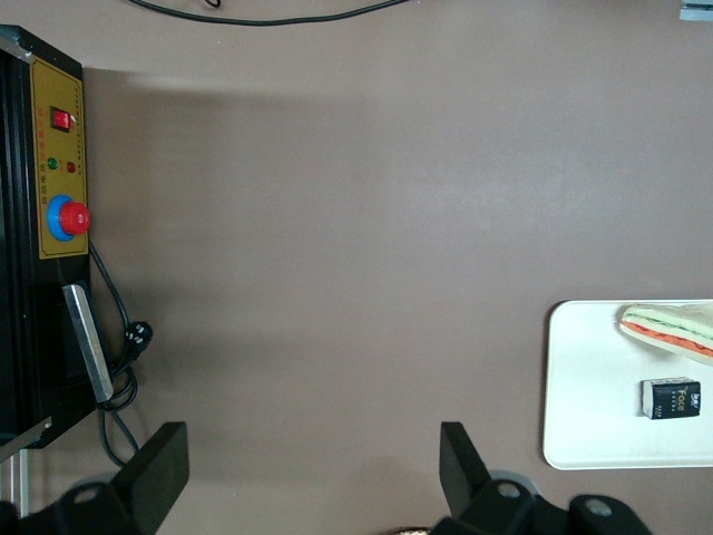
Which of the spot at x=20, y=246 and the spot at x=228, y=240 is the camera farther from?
spot at x=228, y=240
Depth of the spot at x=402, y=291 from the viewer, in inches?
23.8
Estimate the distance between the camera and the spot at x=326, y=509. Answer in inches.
25.0
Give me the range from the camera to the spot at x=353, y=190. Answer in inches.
23.1
